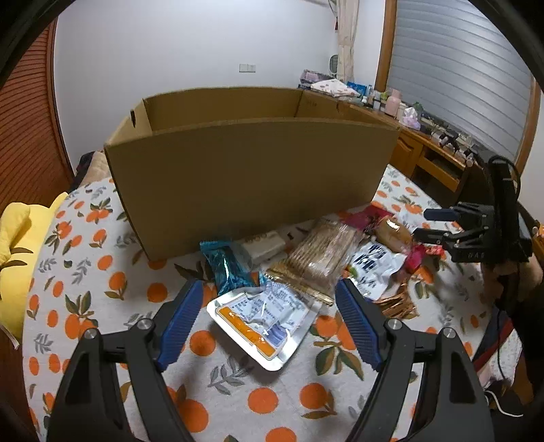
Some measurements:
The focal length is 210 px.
| the spot at pixel [145, 110] distance from lens | 24 cm |
| the spot at pixel [266, 265] distance from viewpoint | 19 cm |
| lens-to-spot at pixel [189, 259] distance | 19 cm |
| the spot at pixel [412, 301] camera depth | 17 cm |
| the spot at pixel [141, 292] z distance from camera | 15 cm |
| the spot at pixel [156, 293] camera depth | 16 cm |
| 3D distance between the spot at pixel [141, 292] and the spot at pixel [189, 259] | 6 cm |
